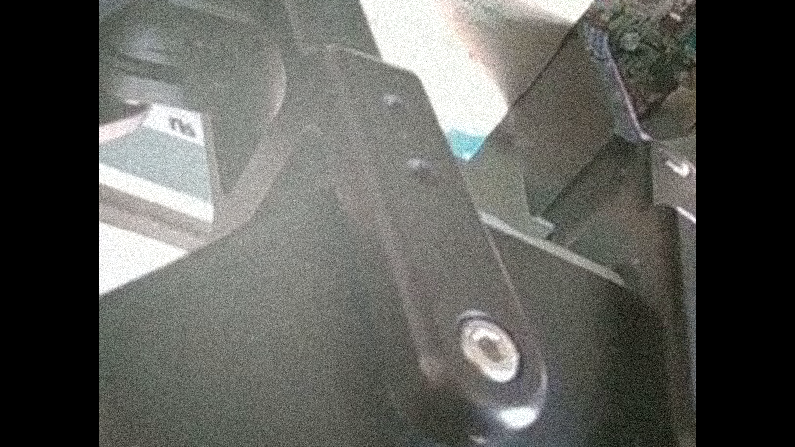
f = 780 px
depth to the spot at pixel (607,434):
6.9 centimeters.
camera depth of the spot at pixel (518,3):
13.2 centimeters.
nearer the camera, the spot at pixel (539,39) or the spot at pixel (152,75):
The spot at pixel (152,75).
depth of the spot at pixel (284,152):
8.8 centimeters.
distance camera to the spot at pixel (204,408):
5.4 centimeters.
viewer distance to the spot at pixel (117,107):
9.6 centimeters.
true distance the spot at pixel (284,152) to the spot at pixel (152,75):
2.3 centimeters.
